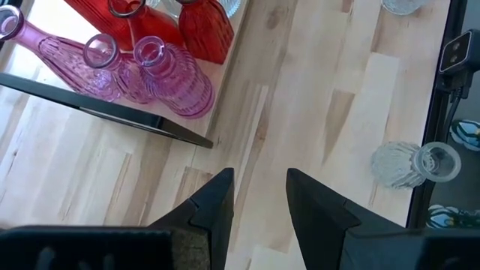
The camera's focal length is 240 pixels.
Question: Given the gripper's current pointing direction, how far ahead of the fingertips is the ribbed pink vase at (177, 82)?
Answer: The ribbed pink vase at (177, 82): 6.0 inches.

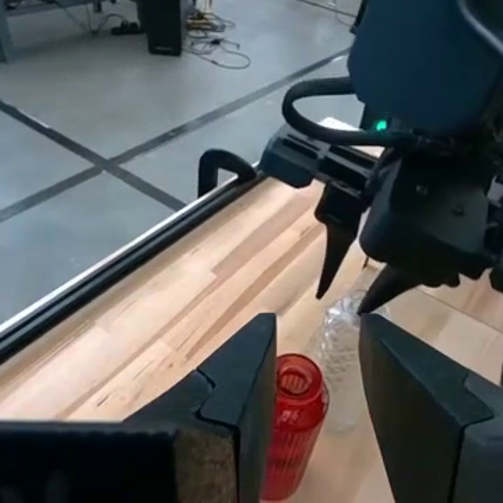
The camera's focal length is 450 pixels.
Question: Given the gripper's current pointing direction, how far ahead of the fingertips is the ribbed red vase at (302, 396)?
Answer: The ribbed red vase at (302, 396): 5.2 inches.

